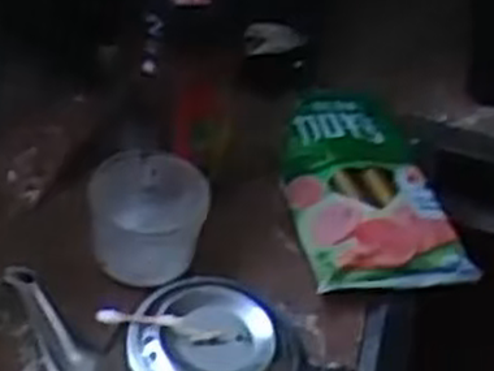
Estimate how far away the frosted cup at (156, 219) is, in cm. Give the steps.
Edges: (141, 151), (141, 288)
Real size ≈ 9.3 cm
Size in pixels = 288 - 151 = 137 px
Focal length ≈ 990 px
Depth = focal length * real size / size in pixels = 990 * 9.3 / 137 = 67.2 cm
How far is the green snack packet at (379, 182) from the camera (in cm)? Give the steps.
Edges: (312, 92), (422, 288)
Real size ≈ 16.8 cm
Size in pixels = sqrt((422 - 312)^2 + (288 - 92)^2) = 225 px
Depth = focal length * real size / size in pixels = 990 * 16.8 / 225 = 73.9 cm
